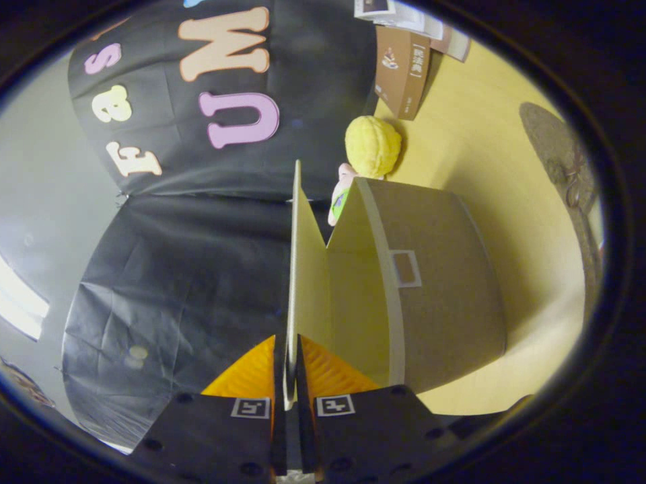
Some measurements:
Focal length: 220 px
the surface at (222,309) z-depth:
0.71 m
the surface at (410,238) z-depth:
0.20 m
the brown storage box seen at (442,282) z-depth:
0.18 m
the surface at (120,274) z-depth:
0.67 m
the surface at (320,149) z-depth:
0.85 m
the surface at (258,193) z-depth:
1.06 m
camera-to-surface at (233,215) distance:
0.97 m
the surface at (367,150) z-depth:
0.43 m
